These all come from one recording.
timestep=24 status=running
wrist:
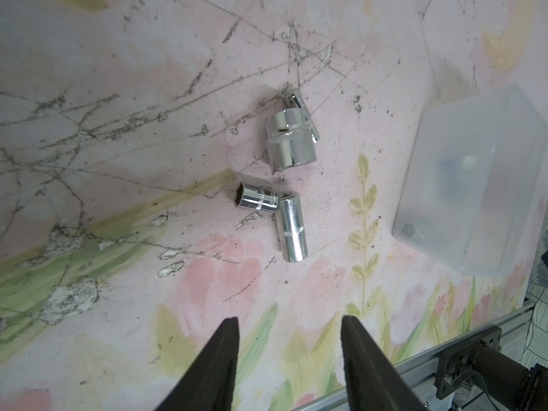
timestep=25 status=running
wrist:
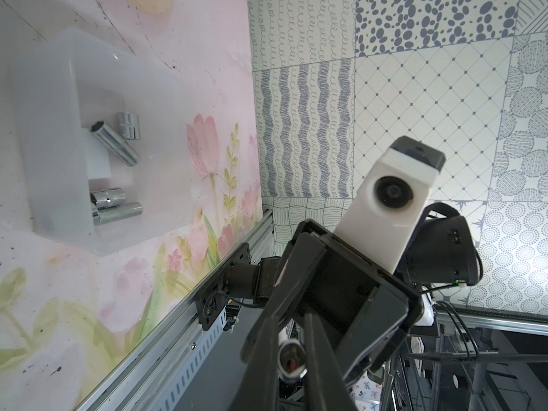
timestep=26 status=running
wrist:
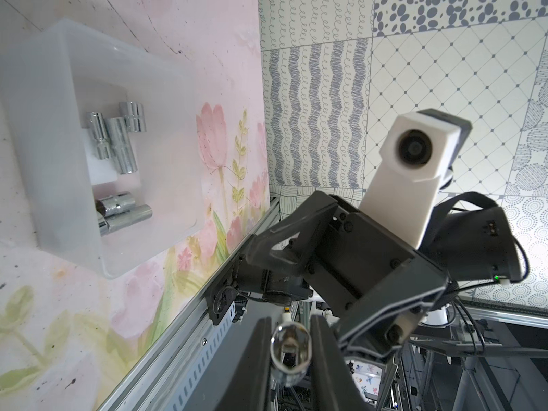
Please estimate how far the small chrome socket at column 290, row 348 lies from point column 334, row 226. 0.118 m
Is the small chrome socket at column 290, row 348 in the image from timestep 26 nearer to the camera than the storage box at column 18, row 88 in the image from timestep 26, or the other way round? the small chrome socket
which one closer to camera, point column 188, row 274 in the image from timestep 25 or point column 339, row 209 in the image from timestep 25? point column 188, row 274 in the image from timestep 25
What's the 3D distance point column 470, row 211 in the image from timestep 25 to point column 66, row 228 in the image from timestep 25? 0.791 m
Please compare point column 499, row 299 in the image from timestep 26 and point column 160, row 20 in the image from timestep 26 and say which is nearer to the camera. point column 160, row 20 in the image from timestep 26
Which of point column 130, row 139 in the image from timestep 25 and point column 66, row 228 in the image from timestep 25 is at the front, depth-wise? point column 66, row 228 in the image from timestep 25
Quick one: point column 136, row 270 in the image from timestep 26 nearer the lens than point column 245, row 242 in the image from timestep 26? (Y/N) Y
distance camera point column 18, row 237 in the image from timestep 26 0.173 m
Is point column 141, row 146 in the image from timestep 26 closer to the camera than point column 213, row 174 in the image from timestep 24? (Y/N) N
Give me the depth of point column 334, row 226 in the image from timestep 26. 0.182 m
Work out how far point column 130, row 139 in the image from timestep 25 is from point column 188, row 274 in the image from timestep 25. 0.212 m
